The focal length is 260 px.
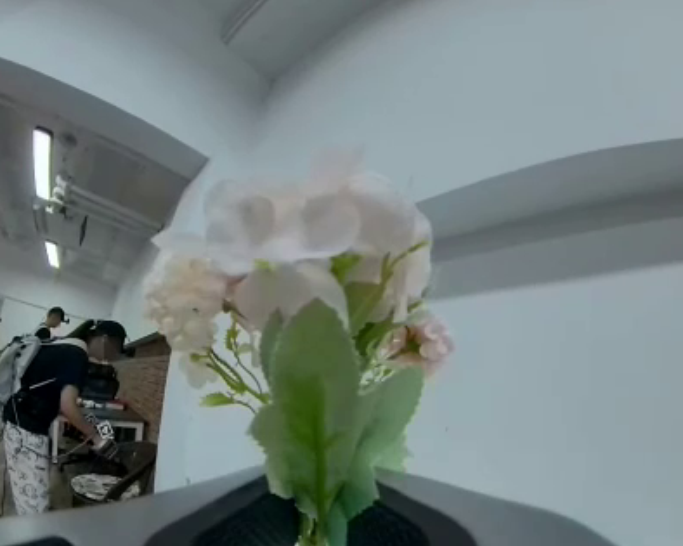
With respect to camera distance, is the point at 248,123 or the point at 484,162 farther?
the point at 248,123

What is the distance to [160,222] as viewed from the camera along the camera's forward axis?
302.1 centimetres

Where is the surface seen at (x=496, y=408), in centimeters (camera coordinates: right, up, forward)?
(31.1, -24.5, 42.8)

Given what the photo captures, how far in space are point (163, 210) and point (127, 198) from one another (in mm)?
523

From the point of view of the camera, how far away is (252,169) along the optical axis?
1248 millimetres

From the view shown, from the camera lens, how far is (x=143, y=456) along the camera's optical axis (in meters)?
0.997

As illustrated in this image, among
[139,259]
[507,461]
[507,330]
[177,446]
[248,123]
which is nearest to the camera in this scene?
[507,461]

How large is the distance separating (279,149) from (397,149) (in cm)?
65.7

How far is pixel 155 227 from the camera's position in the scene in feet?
9.694

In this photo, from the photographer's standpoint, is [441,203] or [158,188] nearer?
[441,203]

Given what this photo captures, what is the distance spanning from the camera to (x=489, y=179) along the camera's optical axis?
0.469 meters

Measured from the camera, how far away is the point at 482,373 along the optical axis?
0.474 meters

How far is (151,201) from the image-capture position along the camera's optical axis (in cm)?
298.0

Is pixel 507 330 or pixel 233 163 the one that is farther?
pixel 233 163

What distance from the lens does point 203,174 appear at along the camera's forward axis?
1204 mm

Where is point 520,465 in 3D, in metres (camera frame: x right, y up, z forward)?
(0.347, -0.329, 0.351)

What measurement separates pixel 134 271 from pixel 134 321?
1606 millimetres

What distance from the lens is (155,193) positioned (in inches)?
112.60

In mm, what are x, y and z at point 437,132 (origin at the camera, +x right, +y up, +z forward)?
(223, 331, 589)

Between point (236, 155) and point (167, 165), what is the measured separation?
0.382m

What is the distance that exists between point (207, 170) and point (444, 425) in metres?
1.385

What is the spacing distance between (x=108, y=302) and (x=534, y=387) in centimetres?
657.0

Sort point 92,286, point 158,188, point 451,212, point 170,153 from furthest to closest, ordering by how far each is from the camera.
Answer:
point 92,286, point 158,188, point 170,153, point 451,212
